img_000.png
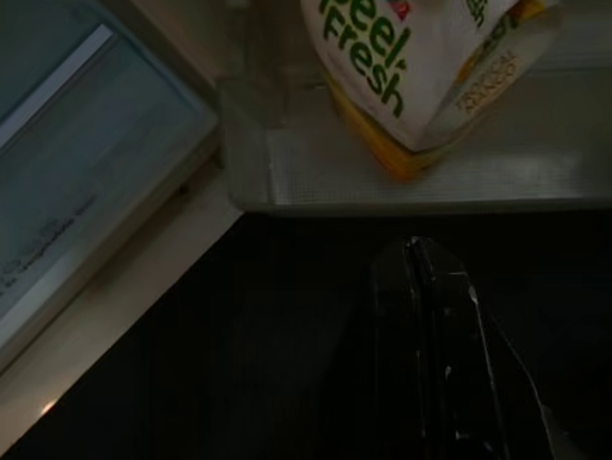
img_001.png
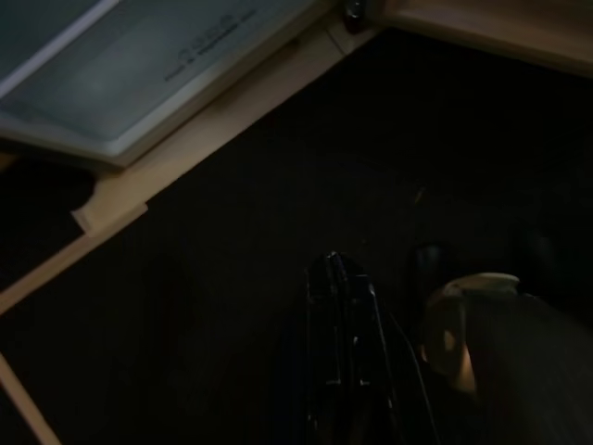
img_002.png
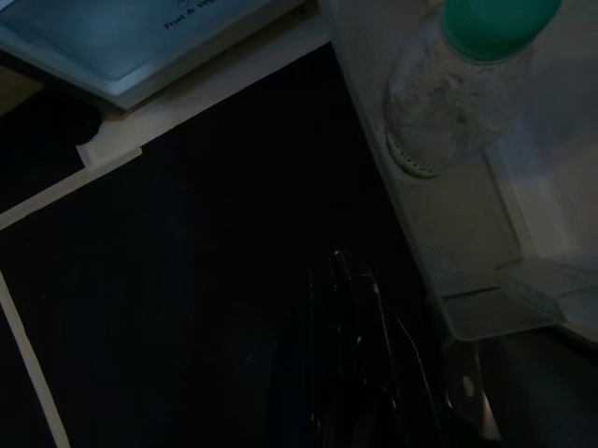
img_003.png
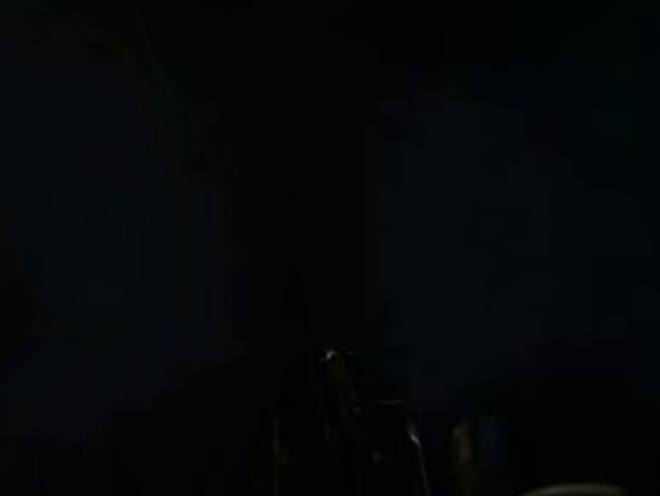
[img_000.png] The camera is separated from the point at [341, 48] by twenty-two centimetres.
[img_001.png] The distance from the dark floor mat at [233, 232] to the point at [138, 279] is eighteen centimetres.
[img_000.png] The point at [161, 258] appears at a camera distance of sixty-six centimetres.
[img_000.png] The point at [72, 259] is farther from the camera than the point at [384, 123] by thirty-seven centimetres.
